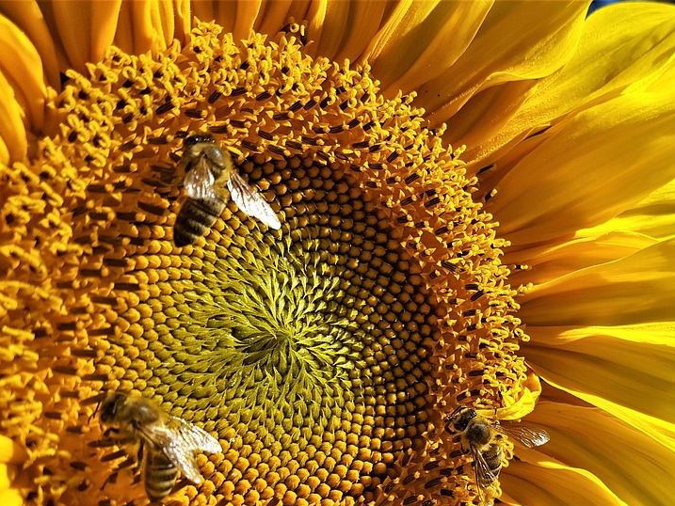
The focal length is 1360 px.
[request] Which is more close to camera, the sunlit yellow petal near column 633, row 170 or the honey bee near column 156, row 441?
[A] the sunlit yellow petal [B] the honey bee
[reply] B
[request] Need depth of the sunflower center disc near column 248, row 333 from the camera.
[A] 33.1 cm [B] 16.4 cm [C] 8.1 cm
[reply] B
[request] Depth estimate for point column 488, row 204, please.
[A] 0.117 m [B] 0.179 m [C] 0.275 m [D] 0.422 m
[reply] B
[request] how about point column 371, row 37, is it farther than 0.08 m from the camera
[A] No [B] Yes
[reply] B
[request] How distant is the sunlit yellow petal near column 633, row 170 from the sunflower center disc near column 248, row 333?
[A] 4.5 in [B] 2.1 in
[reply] B
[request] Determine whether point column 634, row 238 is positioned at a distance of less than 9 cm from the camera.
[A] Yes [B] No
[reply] B
